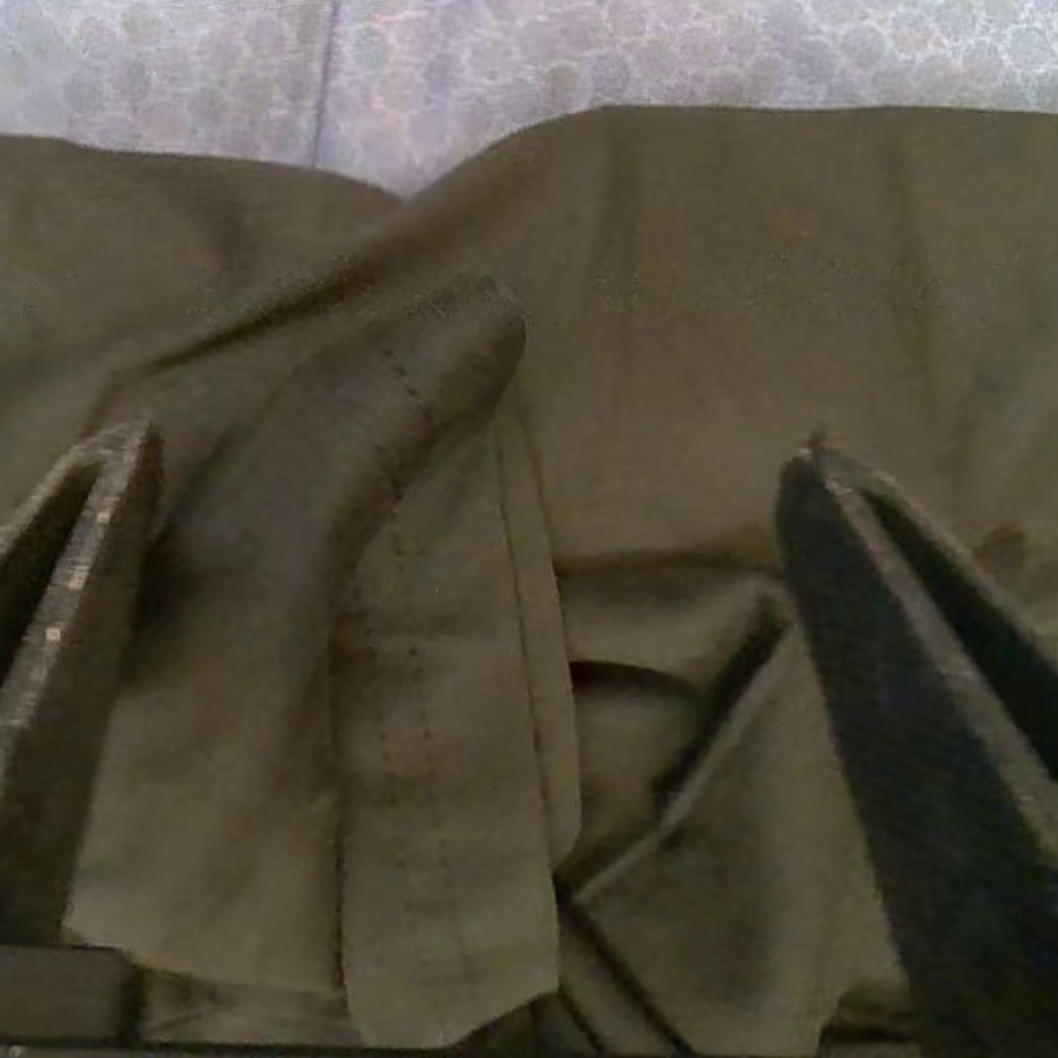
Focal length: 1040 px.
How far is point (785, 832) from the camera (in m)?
0.175
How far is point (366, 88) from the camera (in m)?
0.169
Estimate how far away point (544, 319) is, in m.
0.162
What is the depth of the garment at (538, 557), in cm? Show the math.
Physical size: about 13.7 cm
Opposite edges: (534, 996), (542, 126)
Size in the image = sqrt((542 - 534)^2 + (996 - 126)^2) = 870 px
Depth = focal length * physical size / size in the image = 1040 * 13.7 / 870 = 16.4 cm
